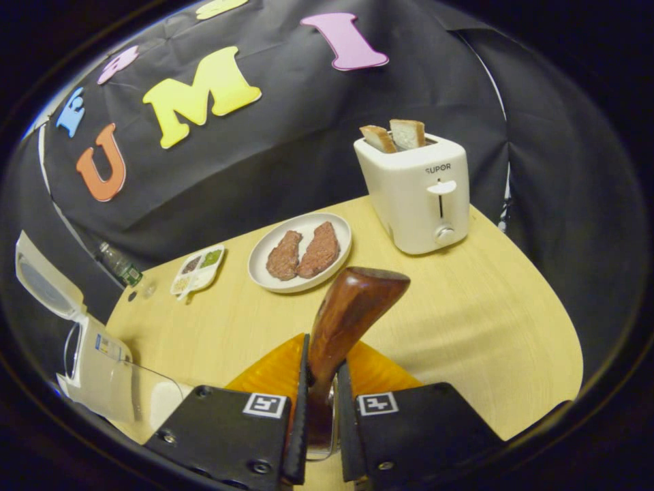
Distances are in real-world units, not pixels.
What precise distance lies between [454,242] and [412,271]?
0.269ft

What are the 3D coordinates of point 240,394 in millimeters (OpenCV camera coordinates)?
(-33, 66, 61)

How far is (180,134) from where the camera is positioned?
0.456 metres

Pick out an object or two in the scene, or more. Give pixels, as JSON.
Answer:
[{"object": "wooden spoon", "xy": [349, 307]}]

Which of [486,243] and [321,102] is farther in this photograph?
[321,102]

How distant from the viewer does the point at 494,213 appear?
68.6 centimetres

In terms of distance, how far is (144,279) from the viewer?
1.451ft

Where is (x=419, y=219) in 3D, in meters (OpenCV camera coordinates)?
(0.113, -0.037, 0.250)

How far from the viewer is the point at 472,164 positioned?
566 millimetres

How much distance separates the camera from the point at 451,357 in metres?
0.170

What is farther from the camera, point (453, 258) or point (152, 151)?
point (152, 151)

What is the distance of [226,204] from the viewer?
1.974ft

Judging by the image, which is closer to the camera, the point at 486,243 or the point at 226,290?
the point at 486,243

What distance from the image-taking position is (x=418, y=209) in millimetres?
240

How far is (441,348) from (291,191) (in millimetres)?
560

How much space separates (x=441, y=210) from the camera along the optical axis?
0.236 m

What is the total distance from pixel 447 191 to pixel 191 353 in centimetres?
45.1

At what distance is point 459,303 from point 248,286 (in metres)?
0.328
